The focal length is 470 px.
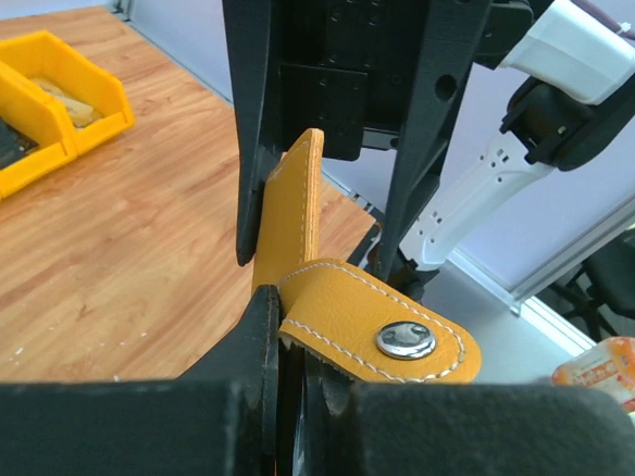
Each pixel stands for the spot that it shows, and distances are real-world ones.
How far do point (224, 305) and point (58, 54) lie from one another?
1.482 feet

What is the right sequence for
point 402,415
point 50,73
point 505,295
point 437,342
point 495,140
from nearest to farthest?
point 402,415 < point 437,342 < point 495,140 < point 50,73 < point 505,295

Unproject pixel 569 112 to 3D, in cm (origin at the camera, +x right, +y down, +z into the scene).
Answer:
(24.3, -12.2, 46.2)

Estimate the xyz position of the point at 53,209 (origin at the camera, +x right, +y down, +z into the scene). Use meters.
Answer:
(-0.336, -0.037, 0.580)

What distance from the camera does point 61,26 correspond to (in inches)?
32.34

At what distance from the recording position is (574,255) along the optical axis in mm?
856

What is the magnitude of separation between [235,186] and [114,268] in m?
0.264

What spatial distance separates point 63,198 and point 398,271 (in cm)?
44.8

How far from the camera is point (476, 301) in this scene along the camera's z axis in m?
0.888

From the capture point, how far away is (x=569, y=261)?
86.5 cm

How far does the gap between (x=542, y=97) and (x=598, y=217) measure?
43.7 cm

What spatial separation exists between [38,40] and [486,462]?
2.657 ft

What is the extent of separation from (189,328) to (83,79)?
41.7 centimetres

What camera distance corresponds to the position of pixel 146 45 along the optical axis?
0.912 meters

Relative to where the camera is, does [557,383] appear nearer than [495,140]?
No

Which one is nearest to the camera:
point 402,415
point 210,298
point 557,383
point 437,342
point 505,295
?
point 402,415

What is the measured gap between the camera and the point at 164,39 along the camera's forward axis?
1.003 metres

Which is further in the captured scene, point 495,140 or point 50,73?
point 50,73

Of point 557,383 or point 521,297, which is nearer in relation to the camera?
point 557,383

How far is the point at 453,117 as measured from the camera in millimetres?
188

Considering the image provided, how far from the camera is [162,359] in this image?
52.7cm

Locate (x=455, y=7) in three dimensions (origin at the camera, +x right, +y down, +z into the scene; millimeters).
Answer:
(48, -80, 164)

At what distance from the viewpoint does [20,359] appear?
0.455 meters
